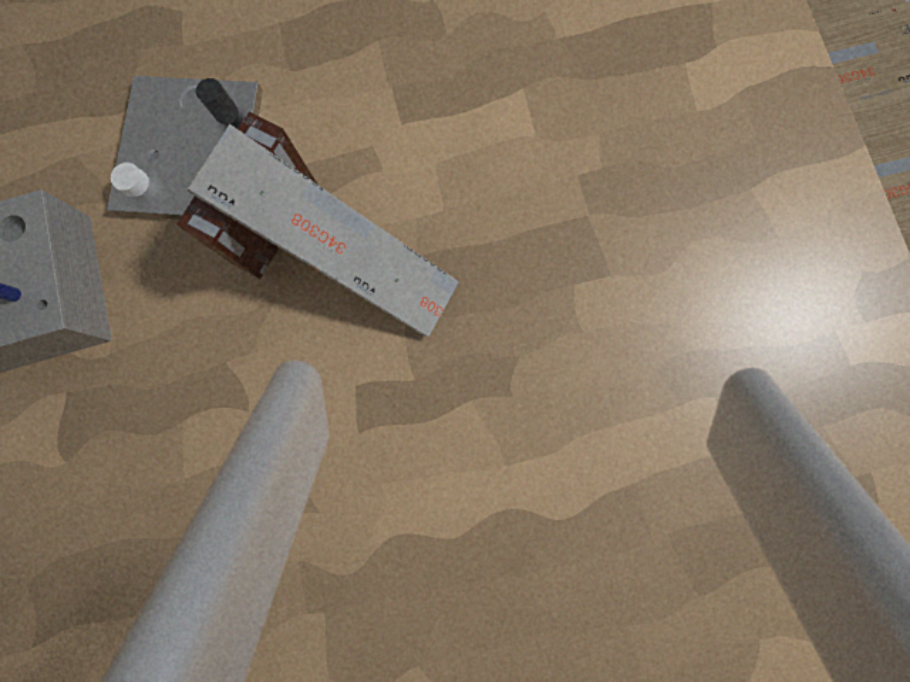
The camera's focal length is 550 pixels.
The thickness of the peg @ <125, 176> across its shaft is 3cm.
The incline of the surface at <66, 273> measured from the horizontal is 90°.
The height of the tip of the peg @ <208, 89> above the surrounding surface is 4cm.
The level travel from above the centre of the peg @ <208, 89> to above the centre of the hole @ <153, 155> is 8cm.
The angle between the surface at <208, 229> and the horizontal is 1°.
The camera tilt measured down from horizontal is 80°.
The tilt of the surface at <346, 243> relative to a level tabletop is 31°.
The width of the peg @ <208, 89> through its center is 2cm.
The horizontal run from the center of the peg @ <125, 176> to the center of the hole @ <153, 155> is 3cm.
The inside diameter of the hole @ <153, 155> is 1cm.
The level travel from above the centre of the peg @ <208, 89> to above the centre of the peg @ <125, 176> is 11cm.
